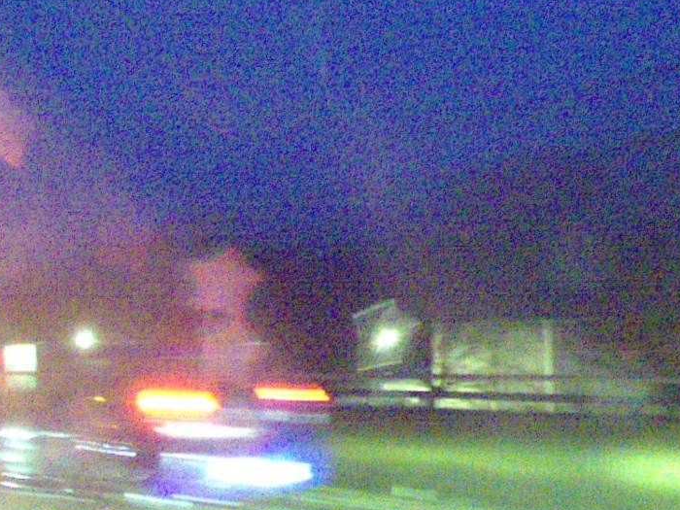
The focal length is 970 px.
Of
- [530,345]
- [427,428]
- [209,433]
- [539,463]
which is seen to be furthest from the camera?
[530,345]

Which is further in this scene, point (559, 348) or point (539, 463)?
point (559, 348)

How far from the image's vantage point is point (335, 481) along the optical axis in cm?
754

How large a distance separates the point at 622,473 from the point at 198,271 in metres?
45.5

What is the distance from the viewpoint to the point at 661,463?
7.64 metres

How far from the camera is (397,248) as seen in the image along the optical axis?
4260cm

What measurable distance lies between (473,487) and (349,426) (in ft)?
4.12

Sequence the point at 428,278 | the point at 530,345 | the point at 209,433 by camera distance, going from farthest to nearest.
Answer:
the point at 530,345, the point at 428,278, the point at 209,433

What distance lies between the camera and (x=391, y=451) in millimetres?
9131

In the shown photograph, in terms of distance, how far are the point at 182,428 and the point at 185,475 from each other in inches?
13.7

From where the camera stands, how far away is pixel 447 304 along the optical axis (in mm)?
43723

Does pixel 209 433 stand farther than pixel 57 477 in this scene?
No

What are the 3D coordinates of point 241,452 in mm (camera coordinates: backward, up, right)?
(-6920, -1393, -722)

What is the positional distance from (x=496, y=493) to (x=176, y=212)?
50699 mm

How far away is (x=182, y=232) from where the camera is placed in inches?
2247

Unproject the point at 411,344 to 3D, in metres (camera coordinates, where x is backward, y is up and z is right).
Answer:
(-43.62, -3.93, 3.18)

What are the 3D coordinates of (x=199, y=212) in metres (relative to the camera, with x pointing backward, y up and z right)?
(-57.52, 2.44, -8.36)

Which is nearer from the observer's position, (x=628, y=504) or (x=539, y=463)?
(x=628, y=504)

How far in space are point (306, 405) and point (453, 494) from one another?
1.85 m

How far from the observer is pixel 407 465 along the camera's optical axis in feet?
29.6

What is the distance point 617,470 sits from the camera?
25.8ft

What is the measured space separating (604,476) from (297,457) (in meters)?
2.55

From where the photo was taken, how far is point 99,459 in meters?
7.59
